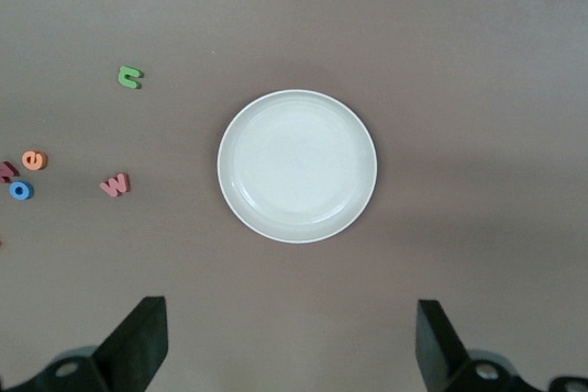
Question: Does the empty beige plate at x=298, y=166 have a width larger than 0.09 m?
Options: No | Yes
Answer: Yes

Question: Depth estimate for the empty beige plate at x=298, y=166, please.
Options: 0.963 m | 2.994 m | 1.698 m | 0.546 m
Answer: 0.546 m

